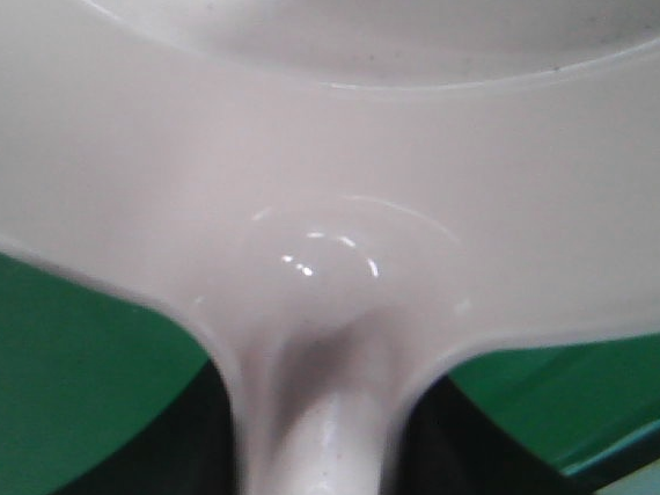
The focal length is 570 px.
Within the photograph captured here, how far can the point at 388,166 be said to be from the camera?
4.49 inches

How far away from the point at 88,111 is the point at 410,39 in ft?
0.214

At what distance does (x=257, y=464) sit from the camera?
7.4 cm

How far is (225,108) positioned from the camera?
0.117m

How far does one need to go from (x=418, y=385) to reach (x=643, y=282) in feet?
0.147

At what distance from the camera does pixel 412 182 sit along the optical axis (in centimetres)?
11.2

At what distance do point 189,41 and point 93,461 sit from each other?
19.2cm

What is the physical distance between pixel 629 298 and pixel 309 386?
6.2 centimetres

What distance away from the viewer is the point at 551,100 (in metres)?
0.113

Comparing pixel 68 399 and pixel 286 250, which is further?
pixel 68 399

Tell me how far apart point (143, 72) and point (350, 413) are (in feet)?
0.255

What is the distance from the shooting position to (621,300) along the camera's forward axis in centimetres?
11.1

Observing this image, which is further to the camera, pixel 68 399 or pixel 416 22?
pixel 68 399

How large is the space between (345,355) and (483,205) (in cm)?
3.8

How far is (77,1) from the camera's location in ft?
0.368

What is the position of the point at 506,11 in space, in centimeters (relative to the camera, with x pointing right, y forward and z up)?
(3.5, 11.3, 4.7)

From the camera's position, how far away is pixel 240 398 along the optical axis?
93 mm

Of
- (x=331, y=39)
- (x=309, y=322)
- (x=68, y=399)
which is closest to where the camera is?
(x=309, y=322)

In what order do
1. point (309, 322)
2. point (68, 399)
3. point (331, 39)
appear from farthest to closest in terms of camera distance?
1. point (68, 399)
2. point (331, 39)
3. point (309, 322)

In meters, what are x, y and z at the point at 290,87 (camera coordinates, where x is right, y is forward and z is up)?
(-0.009, 0.122, 0.034)

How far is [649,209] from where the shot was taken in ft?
0.327

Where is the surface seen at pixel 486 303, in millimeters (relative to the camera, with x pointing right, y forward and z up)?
(27, 100, -10)
